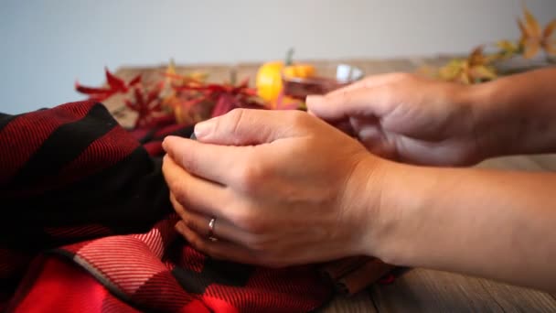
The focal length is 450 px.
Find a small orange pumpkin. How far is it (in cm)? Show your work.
Location: (275, 73)
Edge pixels: (257, 88), (310, 64)
Size in pixels = sqrt((310 - 257)^2 + (88 - 64)^2) = 58 px
Physical size: about 6.2 cm
Depth = focal length * physical size / size in pixels = 450 * 6.2 / 58 = 48.1 cm
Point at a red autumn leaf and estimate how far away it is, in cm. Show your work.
Location: (108, 90)
Edge pixels: (77, 91), (140, 80)
Size in pixels = sqrt((140 - 77)^2 + (91 - 80)^2) = 64 px
Physical size: about 6.2 cm
Depth = focal length * physical size / size in pixels = 450 * 6.2 / 64 = 43.6 cm
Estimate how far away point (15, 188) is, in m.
0.193
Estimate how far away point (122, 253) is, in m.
0.193
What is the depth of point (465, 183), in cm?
19.3
